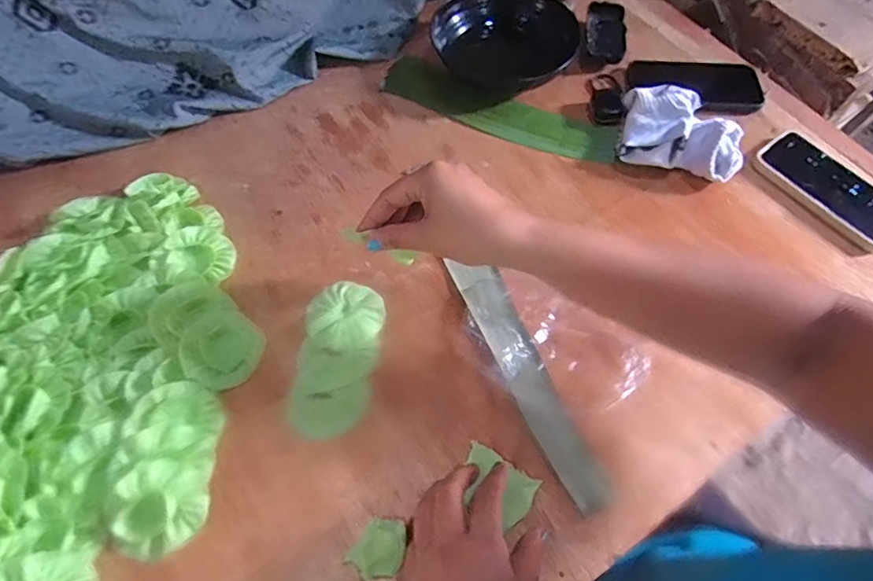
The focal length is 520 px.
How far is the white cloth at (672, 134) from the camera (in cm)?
61.0
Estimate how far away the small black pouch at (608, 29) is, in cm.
70.3
